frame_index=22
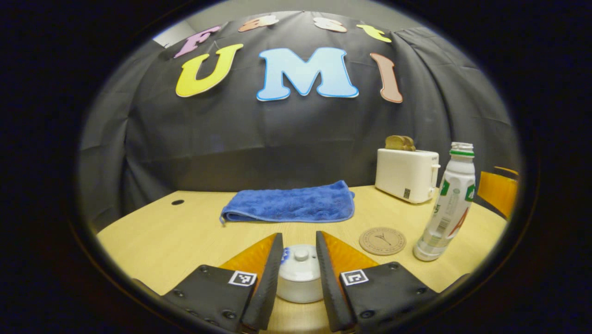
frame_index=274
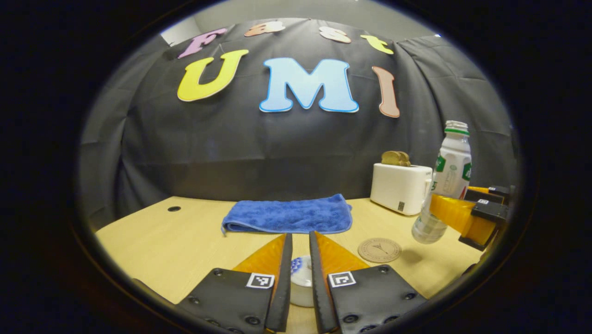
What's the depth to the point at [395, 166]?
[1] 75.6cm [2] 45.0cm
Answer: 2
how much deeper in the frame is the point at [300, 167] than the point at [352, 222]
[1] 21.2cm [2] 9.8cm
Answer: 1
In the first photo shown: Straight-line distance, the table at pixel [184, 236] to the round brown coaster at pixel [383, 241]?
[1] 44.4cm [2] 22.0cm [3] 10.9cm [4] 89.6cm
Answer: 1
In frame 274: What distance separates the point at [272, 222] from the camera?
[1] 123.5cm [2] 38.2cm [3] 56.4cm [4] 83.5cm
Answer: 2
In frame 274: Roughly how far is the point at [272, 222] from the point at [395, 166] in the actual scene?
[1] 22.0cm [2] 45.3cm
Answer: 2
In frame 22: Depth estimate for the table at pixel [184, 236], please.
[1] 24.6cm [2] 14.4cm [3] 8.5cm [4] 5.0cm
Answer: 1
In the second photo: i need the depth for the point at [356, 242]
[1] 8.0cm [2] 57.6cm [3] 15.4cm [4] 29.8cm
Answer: 4
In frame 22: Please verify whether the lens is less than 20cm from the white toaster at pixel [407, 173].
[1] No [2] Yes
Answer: 1
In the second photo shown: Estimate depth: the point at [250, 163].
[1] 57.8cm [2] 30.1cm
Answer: 1
